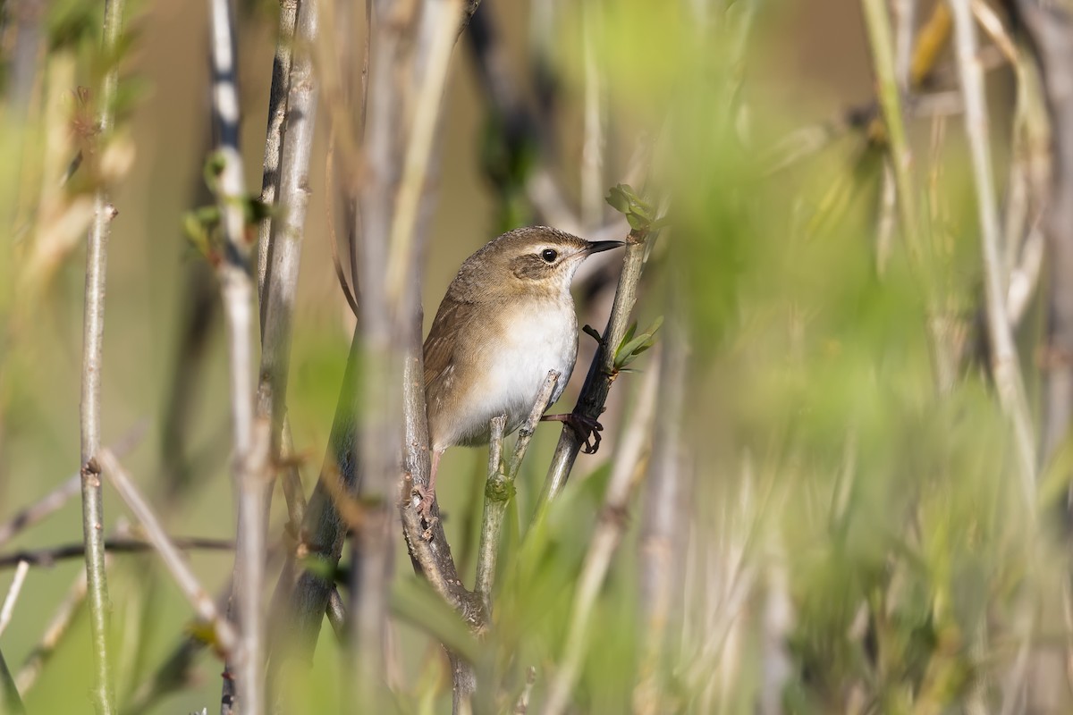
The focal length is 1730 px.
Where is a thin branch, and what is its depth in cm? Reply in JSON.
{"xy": [600, 365], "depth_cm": 49.4}
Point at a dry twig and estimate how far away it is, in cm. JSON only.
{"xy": [172, 557], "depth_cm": 40.7}
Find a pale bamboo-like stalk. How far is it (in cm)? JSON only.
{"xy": [504, 488], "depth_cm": 45.6}
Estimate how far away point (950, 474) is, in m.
0.48
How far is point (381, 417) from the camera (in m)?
0.36
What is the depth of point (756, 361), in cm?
42.6
